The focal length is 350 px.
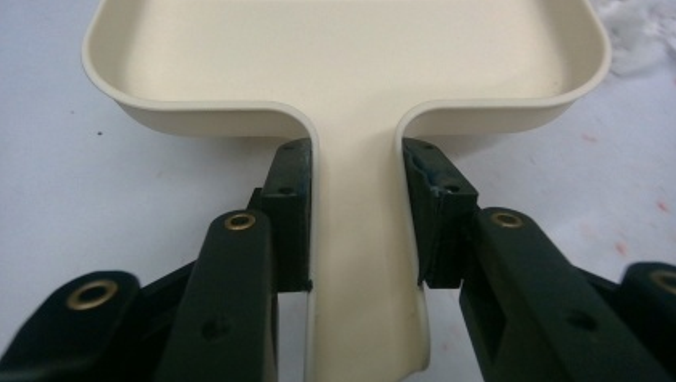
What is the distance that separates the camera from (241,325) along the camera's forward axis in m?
0.05

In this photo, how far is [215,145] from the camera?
0.17 m

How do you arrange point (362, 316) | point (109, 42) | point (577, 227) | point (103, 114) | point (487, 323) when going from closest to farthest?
point (487, 323) < point (362, 316) < point (109, 42) < point (577, 227) < point (103, 114)

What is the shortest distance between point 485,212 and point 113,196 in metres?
0.17

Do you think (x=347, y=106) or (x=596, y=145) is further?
(x=596, y=145)

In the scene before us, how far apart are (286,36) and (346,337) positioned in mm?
106

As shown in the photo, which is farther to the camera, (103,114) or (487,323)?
(103,114)

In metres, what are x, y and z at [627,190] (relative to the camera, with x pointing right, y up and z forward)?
(0.127, 0.000, 0.152)

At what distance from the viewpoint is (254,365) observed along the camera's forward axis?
0.142 feet

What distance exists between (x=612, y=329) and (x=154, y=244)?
15.9cm

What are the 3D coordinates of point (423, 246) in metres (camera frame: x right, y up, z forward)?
(0.020, -0.013, 0.081)

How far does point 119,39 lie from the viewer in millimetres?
117

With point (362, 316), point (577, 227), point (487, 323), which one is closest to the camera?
point (487, 323)

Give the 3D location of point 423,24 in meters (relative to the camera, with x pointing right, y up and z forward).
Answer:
(0.032, 0.063, 0.132)

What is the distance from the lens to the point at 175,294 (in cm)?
6.6

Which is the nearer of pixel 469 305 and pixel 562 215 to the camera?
pixel 469 305

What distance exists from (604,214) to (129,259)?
20.7cm

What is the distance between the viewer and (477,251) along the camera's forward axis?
0.07m

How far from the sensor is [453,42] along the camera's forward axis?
128 millimetres

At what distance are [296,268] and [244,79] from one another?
75 mm

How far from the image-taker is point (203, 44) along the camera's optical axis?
0.13 metres

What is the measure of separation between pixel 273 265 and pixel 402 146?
1.98 inches

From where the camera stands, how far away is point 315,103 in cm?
11.7
